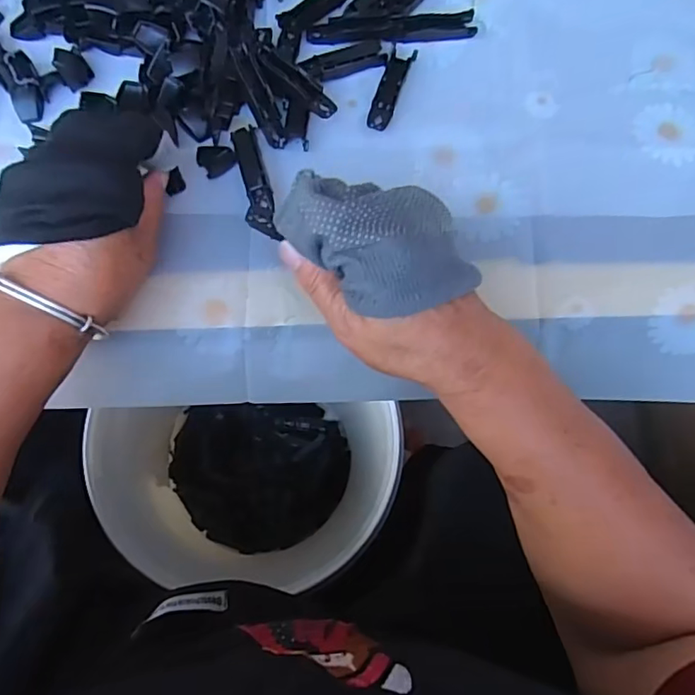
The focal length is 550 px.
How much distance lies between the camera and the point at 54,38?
0.373 metres

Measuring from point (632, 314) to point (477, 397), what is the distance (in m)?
0.133

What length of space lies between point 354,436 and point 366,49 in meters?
0.536

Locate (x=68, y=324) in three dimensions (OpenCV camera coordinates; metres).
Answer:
(-0.140, -0.011, 0.267)

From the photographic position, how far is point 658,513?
0.284m

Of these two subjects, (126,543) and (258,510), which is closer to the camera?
(126,543)

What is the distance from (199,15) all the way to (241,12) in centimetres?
3.0

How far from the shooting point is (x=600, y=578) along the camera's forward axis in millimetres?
284

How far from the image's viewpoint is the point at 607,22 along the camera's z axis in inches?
15.53

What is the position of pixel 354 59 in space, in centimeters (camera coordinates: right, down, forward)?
(0.4, -19.4, 37.0)

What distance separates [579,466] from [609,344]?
0.104 m

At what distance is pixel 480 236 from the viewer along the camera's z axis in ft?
1.160

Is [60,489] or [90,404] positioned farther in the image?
[60,489]

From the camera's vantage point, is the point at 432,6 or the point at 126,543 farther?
the point at 126,543

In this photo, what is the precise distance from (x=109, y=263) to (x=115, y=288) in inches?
0.53

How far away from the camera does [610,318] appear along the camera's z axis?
1.127 feet

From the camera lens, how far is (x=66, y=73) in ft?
1.177

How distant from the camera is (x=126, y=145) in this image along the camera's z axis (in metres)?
0.274

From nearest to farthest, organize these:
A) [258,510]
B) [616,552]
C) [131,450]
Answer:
[616,552]
[131,450]
[258,510]

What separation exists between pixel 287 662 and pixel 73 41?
405 millimetres

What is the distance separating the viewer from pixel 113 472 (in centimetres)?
52.6

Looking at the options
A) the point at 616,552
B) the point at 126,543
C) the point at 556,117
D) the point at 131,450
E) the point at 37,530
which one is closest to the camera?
the point at 616,552

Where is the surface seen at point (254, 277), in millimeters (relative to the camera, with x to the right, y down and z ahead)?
(-59, -43, 337)
